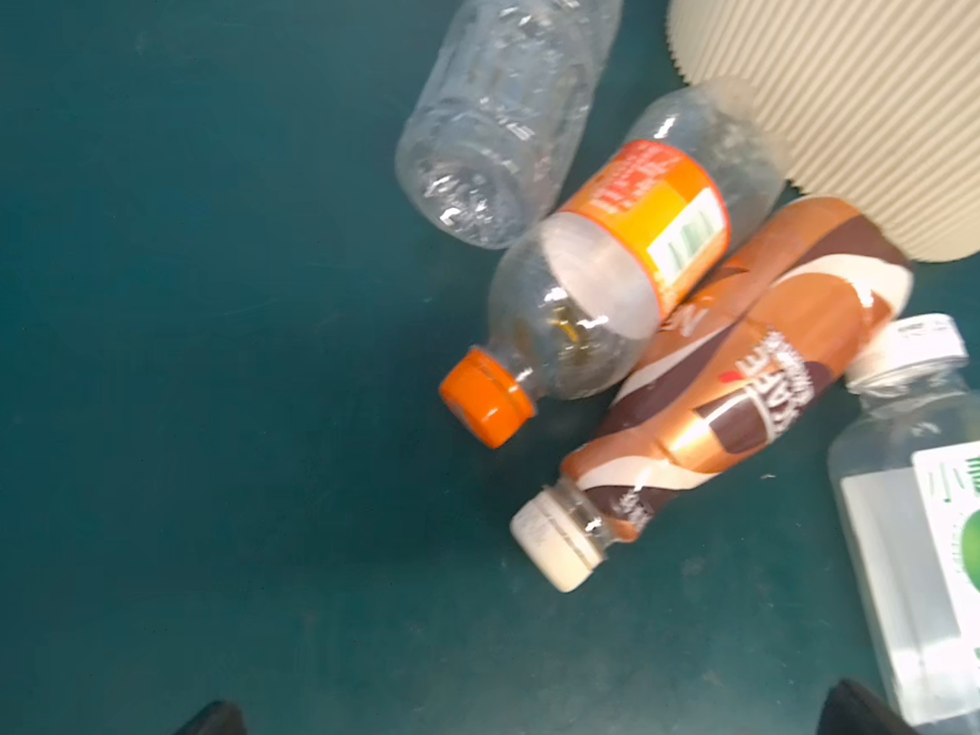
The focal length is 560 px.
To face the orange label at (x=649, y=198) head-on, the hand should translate 1.8 inches right and 2.1 inches up.
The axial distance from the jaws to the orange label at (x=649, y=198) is 5.4 inches.
